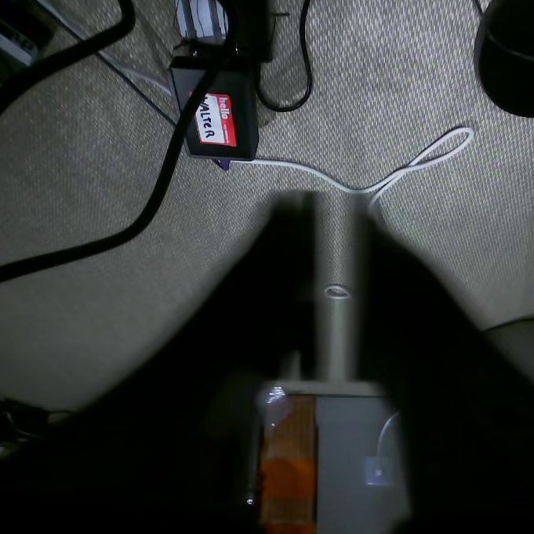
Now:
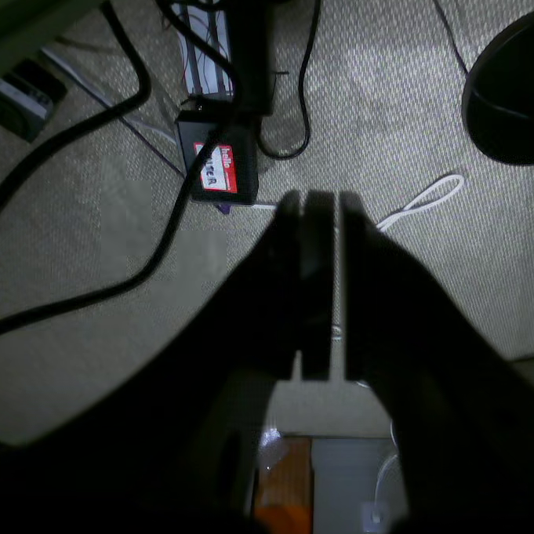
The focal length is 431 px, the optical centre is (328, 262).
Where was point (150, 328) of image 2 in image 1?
[152, 289]
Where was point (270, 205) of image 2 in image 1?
[271, 162]
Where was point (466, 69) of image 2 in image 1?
[481, 9]
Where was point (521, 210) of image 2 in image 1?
[532, 166]
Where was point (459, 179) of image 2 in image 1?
[468, 132]
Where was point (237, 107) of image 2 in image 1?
[231, 48]
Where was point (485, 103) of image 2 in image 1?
[500, 48]
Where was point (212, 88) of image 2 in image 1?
[207, 30]
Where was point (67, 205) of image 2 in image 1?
[61, 161]
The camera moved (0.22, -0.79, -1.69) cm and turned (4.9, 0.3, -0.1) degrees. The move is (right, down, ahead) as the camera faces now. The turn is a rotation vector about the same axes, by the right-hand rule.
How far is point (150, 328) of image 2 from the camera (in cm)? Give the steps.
Same point in image 1: (152, 289)
Lens distortion: small
With the camera's turn undone = (152, 289) rotated by (-4.9, -0.3, 0.1) degrees = (148, 326)
Shift in x = 148 - 150 = -2 px, too small to triangulate
Depth by eye ≈ 99.1 cm
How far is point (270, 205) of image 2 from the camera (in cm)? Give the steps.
Same point in image 1: (271, 162)
Lens distortion: small
With the camera's turn undone = (271, 162) rotated by (-4.9, -0.3, 0.1) degrees = (270, 200)
Shift in y = 200 - 205 = -5 px, too small to triangulate
Depth by eye ≈ 74.0 cm
